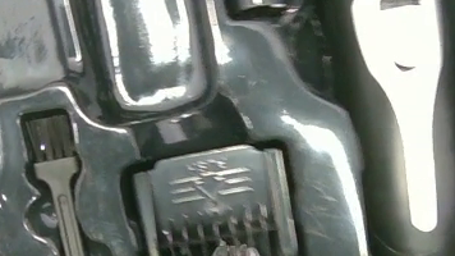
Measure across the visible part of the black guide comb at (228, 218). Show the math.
Physical span ~ 4.6 cm
Edges: (145, 233), (291, 208)
Span in the image = sqrt((291 - 145)**2 + (233 - 208)**2) = 148 px
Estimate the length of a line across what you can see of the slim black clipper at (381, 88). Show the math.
Physical span ~ 3.5 cm
Edges: (337, 94), (451, 81)
Span in the image = sqrt((451 - 337)**2 + (94 - 81)**2) = 115 px
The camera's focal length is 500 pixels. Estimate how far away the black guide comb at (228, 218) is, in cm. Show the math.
Distance from the camera = focal length * physical span / span in the image = 500 * 4.6 / 148 = 15.5 cm
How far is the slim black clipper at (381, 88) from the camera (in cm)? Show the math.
Distance from the camera = focal length * physical span / span in the image = 500 * 3.5 / 115 = 15.2 cm
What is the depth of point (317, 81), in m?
0.152
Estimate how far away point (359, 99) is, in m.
0.151
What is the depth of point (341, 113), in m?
0.150
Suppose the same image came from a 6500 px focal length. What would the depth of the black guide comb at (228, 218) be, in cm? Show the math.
Distance from the camera = focal length * physical span / span in the image = 6500 * 4.6 / 148 = 202.0 cm
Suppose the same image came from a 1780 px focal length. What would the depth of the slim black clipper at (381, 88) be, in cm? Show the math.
Distance from the camera = focal length * physical span / span in the image = 1780 * 3.5 / 115 = 54.2 cm
